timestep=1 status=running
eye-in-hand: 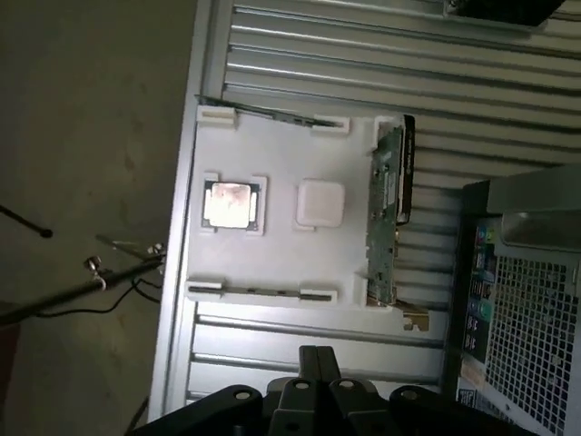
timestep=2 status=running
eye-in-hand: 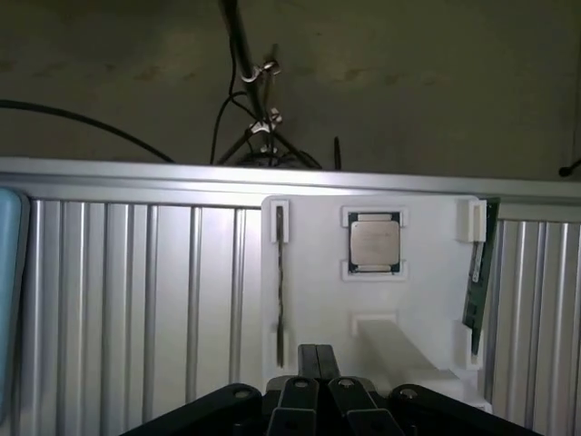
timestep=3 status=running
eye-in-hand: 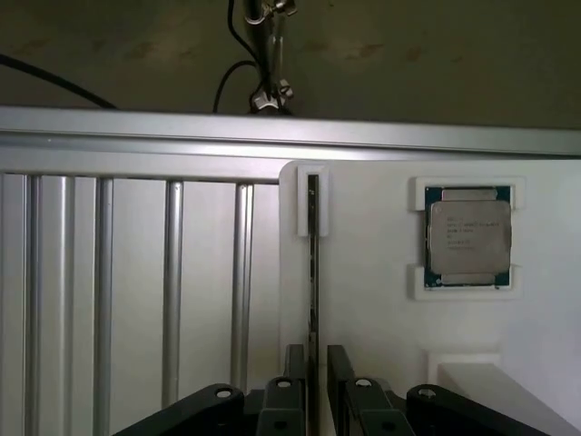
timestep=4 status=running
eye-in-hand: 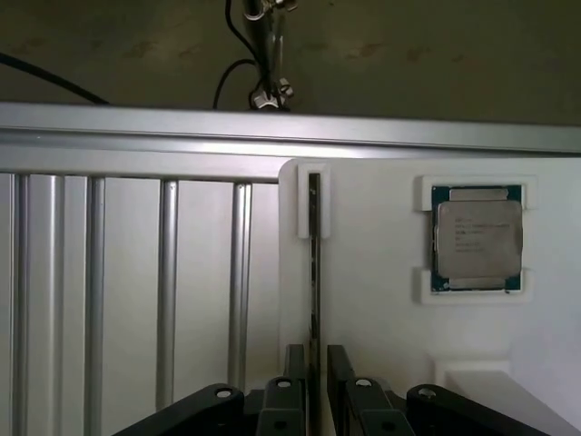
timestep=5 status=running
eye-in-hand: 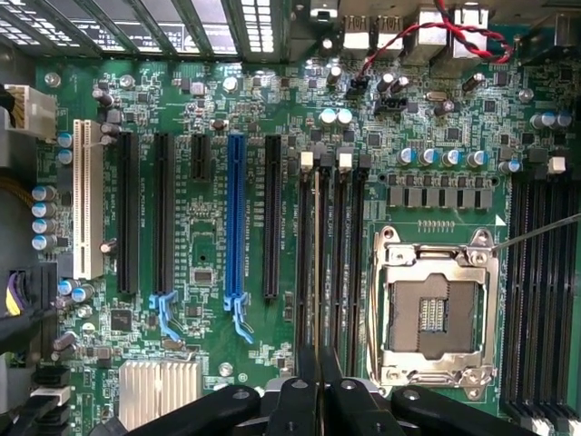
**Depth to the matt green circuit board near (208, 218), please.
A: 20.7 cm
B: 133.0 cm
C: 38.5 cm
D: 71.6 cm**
A: 20.7 cm

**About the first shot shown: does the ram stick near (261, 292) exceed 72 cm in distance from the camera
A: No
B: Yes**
A: No

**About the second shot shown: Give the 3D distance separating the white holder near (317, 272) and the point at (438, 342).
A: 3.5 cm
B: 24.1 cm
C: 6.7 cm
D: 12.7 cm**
D: 12.7 cm

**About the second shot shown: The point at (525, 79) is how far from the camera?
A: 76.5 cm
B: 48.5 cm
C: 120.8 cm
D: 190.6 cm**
C: 120.8 cm

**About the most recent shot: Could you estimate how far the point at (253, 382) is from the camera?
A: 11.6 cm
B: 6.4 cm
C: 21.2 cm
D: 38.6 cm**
C: 21.2 cm

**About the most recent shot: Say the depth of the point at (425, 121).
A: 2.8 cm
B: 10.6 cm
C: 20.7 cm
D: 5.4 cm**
C: 20.7 cm

